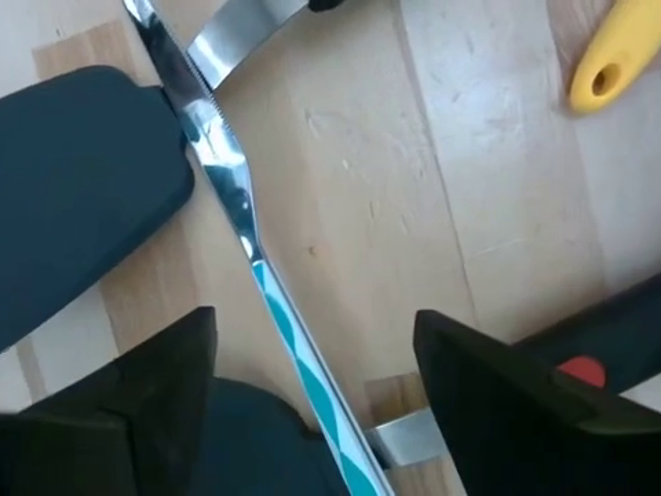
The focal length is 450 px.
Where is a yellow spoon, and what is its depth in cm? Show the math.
Position in the image: (639, 22)
Edges: (597, 32), (647, 65)
Span in the image = √((647 - 597)² + (65 - 32)²) = 60 px
Actual span ≈ 1.7 cm
Depth = focal length × actual span / span in the image = 450 × 1.7 / 60 = 12.8 cm
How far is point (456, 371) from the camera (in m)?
0.08
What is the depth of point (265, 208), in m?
0.16
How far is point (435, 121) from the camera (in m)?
0.15
